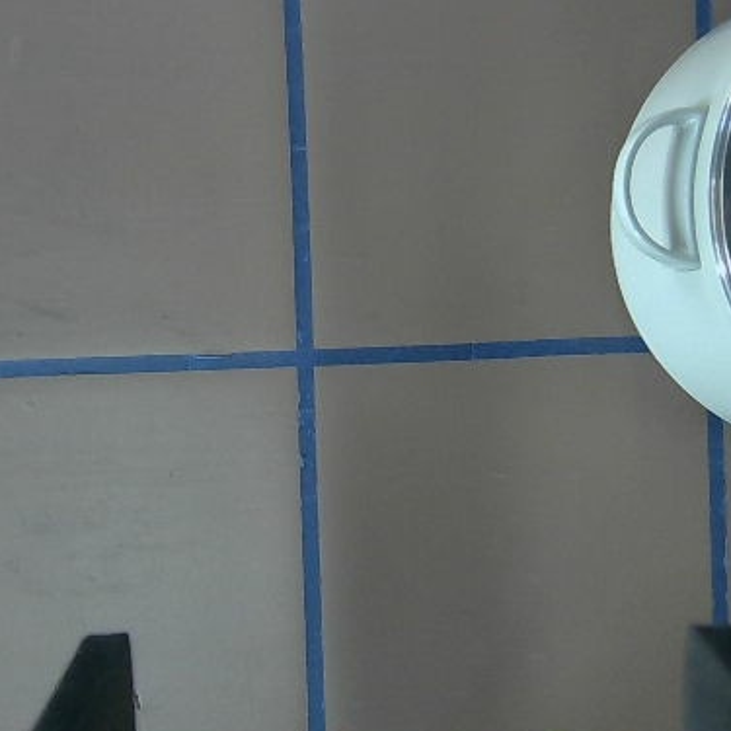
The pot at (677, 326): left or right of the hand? Right for the pot at (677, 326).
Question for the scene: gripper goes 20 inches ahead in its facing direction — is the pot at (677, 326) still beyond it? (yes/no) no
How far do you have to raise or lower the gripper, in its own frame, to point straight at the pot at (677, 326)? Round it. I'd say 1 inch up.
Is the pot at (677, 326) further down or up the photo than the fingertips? The pot at (677, 326) is further up in the photo.
